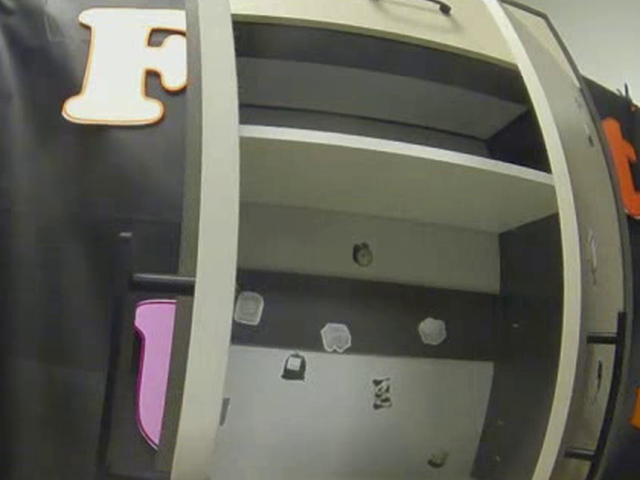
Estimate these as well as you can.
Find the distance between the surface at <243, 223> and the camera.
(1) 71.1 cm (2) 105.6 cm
1
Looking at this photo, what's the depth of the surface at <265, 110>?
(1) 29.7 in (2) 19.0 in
1
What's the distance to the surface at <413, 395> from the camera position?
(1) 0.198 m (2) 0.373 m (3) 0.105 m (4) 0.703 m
4
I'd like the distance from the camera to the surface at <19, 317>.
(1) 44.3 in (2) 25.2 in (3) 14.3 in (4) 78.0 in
2
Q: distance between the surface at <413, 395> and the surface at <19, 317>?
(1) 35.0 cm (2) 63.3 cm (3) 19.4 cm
2
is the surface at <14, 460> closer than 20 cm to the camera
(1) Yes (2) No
2
